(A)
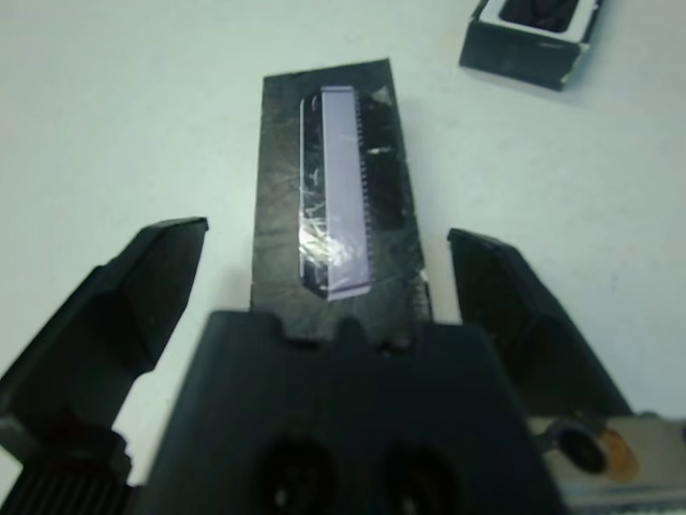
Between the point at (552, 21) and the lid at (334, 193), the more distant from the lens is the point at (552, 21).
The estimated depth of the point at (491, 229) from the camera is 12.7 centimeters.
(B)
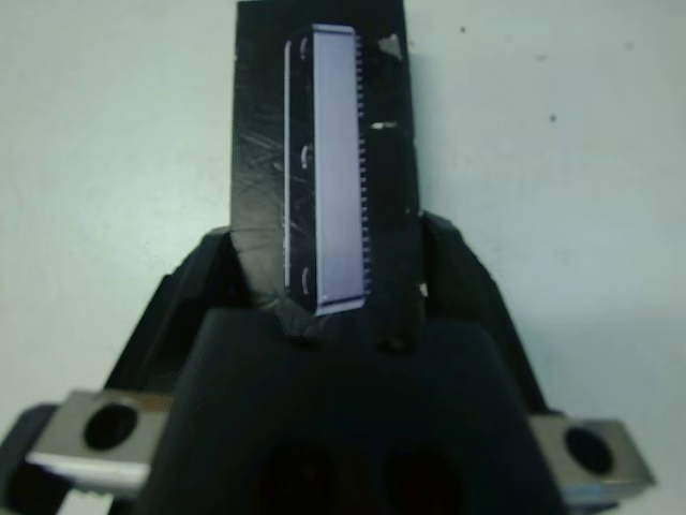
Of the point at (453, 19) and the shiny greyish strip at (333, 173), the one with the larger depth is the point at (453, 19).
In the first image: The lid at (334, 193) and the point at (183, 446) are 8.5 centimeters apart.
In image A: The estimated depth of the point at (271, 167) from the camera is 11.6 centimeters.
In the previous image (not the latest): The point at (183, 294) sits 9.9 centimeters from the camera.
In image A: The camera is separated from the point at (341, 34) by 18.2 centimeters.
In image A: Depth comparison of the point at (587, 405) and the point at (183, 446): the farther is the point at (587, 405).
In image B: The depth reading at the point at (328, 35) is 10.0 centimeters.
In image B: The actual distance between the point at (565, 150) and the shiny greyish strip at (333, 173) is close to 9.2 centimeters.
